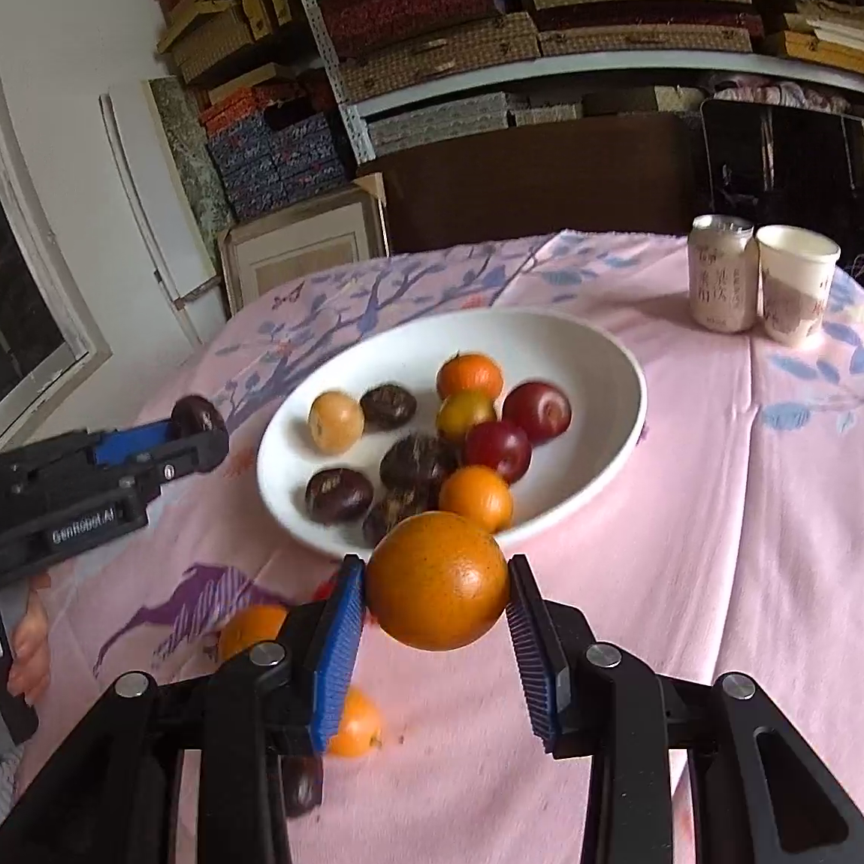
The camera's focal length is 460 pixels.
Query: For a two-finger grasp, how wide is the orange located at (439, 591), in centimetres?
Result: 3.4
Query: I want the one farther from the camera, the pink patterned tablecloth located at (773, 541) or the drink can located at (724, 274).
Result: drink can
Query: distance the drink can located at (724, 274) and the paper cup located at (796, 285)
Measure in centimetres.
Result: 6.2
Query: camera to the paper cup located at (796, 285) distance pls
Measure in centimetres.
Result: 25.4
